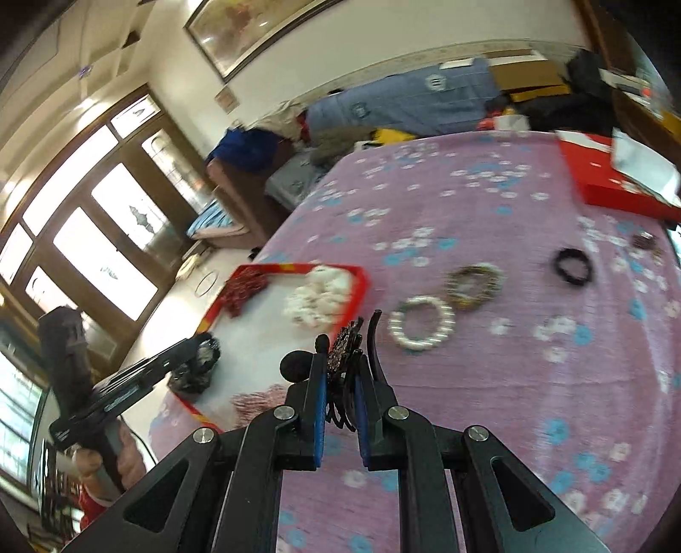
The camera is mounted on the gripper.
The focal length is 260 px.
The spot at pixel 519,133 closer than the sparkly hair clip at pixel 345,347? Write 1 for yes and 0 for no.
0
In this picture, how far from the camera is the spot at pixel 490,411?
The camera is 18.2 centimeters from the spot at pixel 490,411.
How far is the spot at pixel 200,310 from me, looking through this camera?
The depth is 223.0 centimeters.
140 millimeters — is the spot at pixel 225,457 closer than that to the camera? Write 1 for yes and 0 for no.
1
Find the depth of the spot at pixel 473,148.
About 45.2 centimeters.
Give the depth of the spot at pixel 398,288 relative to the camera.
31.9 centimeters, roughly.
